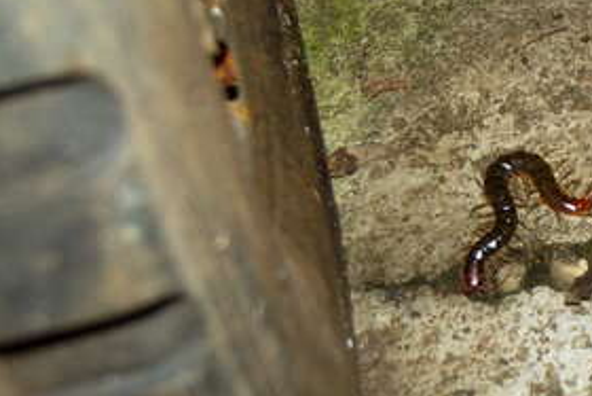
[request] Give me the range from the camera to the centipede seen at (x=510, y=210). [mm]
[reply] Roughly 601 mm
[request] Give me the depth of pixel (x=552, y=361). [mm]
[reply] Roughly 556 mm
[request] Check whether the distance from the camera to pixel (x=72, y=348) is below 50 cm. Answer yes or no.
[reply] Yes
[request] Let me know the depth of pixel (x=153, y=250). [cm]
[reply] Roughly 37.3 cm
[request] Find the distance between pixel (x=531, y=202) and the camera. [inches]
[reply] Roughly 23.8 in
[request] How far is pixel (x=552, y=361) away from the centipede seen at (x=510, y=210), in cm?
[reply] Roughly 7.5 cm
